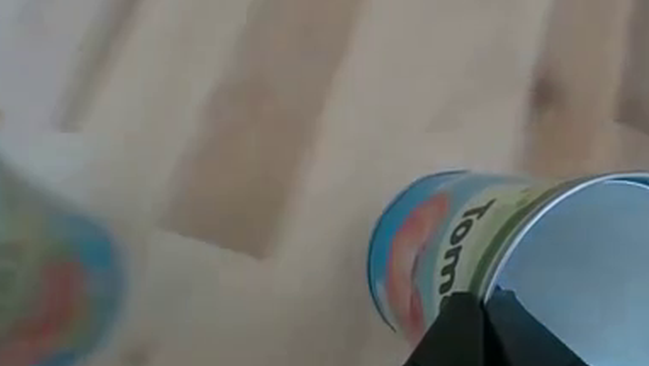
Camera distance of the surface at (481,264)? Use centimetres. Digits only. -> 10.7
Work out how far the surface at (558,346) is from the camera's viewpoint. Use centimetres. Digits only. -> 7.4
Depth reading at the surface at (84,84)? Use centimetres. Digits only. -> 24.3
Which is closer: the surface at (16,155), the surface at (456,213)? -> surface at (456,213)
Now find how far the surface at (191,237) is from the surface at (16,155). Use centimetres. Digits only. -> 7.3
what is distance of the surface at (94,9) to the camera
Use centimetres. Digits only. -> 25.5
